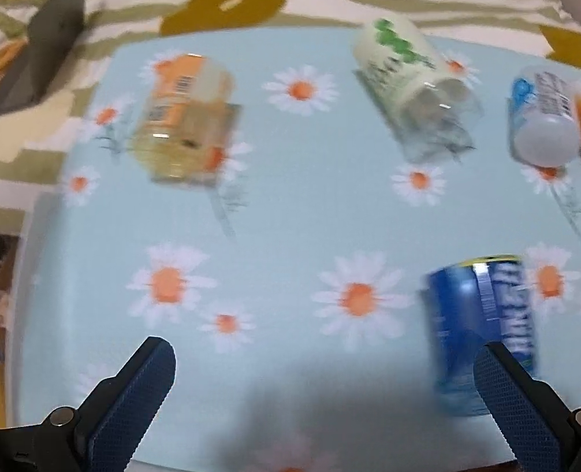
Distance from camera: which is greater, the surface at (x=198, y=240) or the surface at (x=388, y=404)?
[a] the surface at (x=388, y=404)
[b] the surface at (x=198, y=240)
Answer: b
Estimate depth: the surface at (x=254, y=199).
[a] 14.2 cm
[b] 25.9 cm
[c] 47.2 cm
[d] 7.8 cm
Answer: b
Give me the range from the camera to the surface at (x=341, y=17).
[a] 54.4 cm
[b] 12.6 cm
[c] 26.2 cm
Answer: a
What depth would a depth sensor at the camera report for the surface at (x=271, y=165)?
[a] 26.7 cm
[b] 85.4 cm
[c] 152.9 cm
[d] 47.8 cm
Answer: a
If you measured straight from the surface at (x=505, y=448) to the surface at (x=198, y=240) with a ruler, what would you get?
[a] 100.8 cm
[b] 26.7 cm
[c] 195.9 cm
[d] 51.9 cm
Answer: b
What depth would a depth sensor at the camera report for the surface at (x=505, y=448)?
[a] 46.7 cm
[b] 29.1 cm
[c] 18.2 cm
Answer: c
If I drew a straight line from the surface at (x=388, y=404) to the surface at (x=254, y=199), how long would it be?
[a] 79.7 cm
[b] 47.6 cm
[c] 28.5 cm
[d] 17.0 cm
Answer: d
